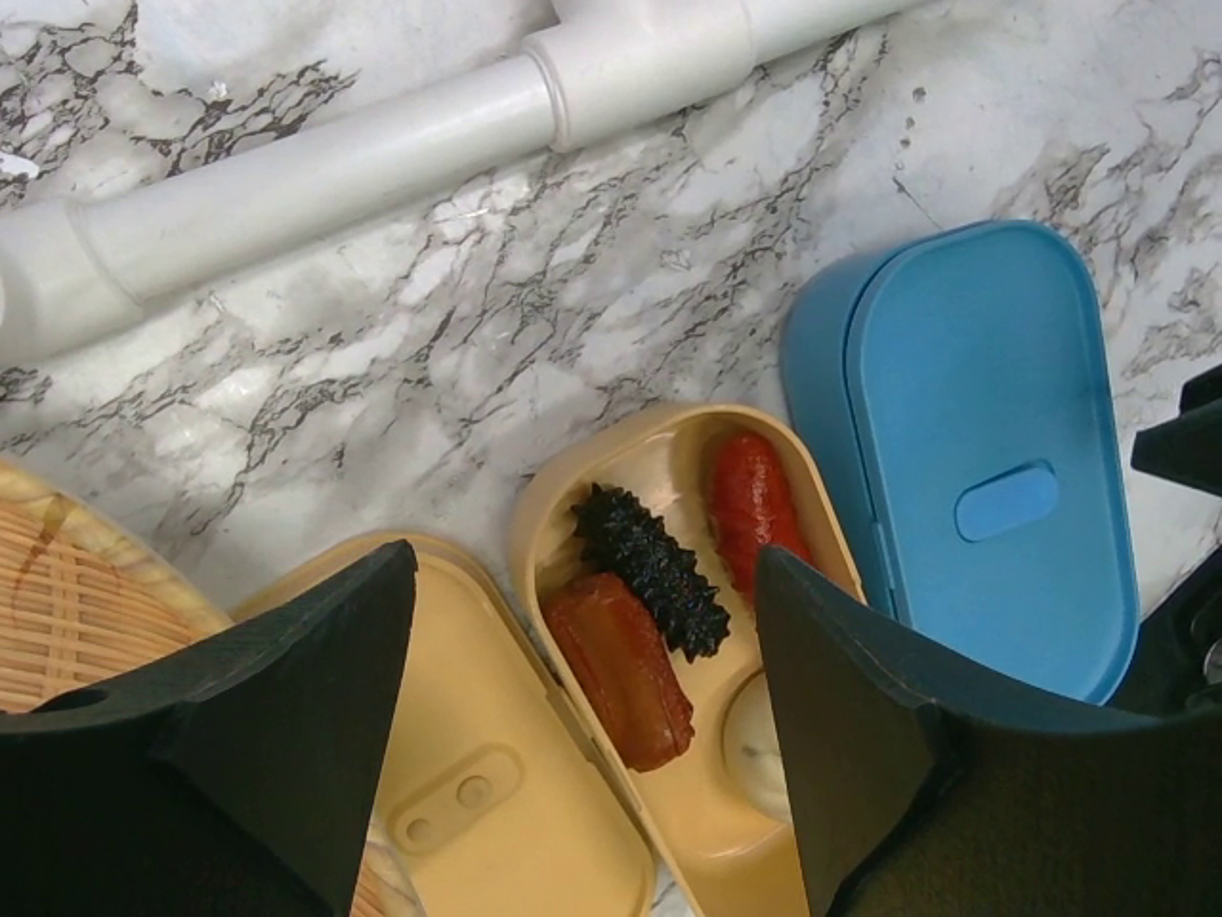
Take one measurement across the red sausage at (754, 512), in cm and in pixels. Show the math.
Real span ≈ 2.8 cm
Opposite edges: (713, 525), (793, 501)
Span in pixels = √((793 − 713)² + (525 − 501)²) = 84 px
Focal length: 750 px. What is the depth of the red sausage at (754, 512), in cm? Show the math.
Depth = focal length × real span ÷ span in pixels = 750 × 2.8 ÷ 84 = 25.0 cm
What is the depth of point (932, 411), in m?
0.25
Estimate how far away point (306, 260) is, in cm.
22.5
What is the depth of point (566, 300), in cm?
25.3
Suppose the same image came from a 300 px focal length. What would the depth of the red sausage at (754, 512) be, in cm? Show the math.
Depth = focal length × real span ÷ span in pixels = 300 × 2.8 ÷ 84 = 10.0 cm
